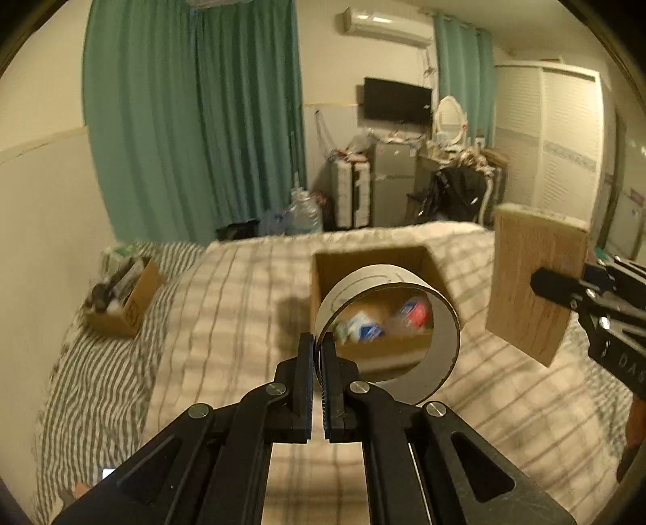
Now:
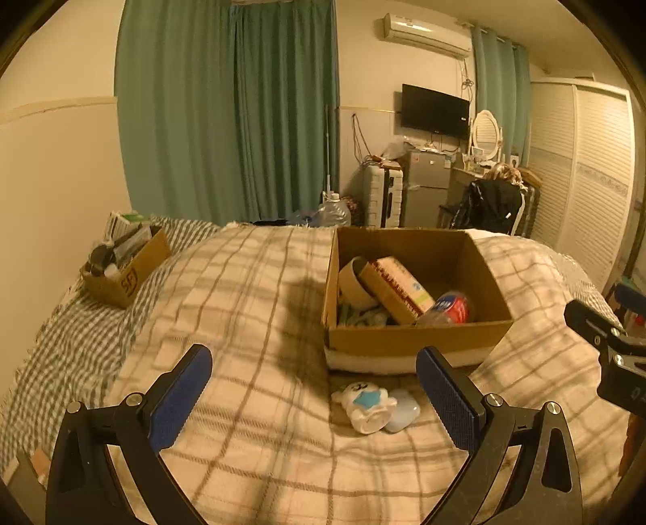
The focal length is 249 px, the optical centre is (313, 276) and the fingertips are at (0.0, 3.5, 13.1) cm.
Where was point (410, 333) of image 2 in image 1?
[379, 342]
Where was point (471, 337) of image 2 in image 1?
[429, 338]
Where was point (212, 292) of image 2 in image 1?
[216, 319]
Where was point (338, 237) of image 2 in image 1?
[315, 260]
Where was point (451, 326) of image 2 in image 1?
[412, 333]
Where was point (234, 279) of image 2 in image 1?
[232, 304]
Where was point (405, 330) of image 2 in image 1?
[375, 341]
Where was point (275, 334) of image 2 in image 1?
[274, 351]
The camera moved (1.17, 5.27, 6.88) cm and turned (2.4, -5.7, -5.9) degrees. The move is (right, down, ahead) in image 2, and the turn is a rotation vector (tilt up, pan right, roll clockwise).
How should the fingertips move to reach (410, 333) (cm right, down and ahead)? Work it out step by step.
In image 1: (379, 342)
Lens distortion: small
With the camera's turn undone = (379, 342) rotated by (-2.4, 5.7, 5.9) degrees = (399, 364)
Shift in y = 364 - 333 = 31 px
Pixels from centre = 364 - 276 = 88 px
Depth = (focal length · move down - pixels from centre · move ahead) / shift = (249 · 5.27 - 88 · 6.88) / 31 = (1312.23 - 605.44) / 31 = 706.79 / 31 = 22.8 cm
Right of the camera ≈ 9.5 cm
Down from the camera ≈ 5.6 cm
From the fingertips = (right, down, depth) - fingertips = (9.5, 5.6, 22.8) - (0.0, 3.5, 13.1) = (9.5, 2.1, 9.7) cm
Would the fingertips close on that exact spot? no
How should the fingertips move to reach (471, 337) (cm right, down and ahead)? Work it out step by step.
In image 1: (429, 338)
Lens distortion: significant, but it mostly cancels in the depth
With the camera's turn undone = (429, 338) rotated by (-2.4, 5.7, 5.9) degrees = (454, 367)
Shift in y = 367 - 337 = 30 px
Pixels from centre = 367 - 276 = 91 px
Depth = (focal length · move down - pixels from centre · move ahead) / shift = (249 · 5.27 - 91 · 6.88) / 30 = (1312.23 - 626.08) / 30 = 686.15 / 30 = 22.9 cm
Right of the camera ≈ 17.6 cm
Down from the camera ≈ 6.7 cm
From the fingertips = (right, down, depth) - fingertips = (17.6, 6.7, 22.9) - (0.0, 3.5, 13.1) = (17.6, 3.2, 9.8) cm
Would the fingertips close on that exact spot? no
